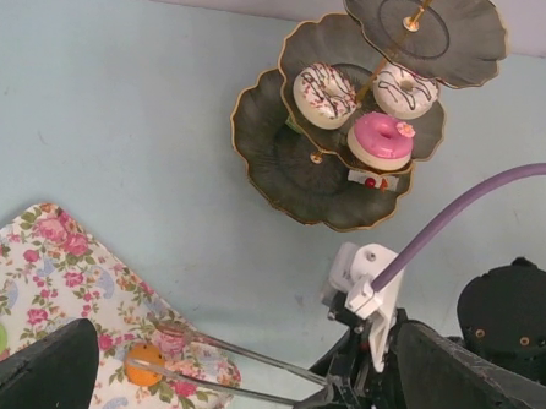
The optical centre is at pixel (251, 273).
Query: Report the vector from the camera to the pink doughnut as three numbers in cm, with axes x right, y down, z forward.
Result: (13.1, -14.0, 53.8)
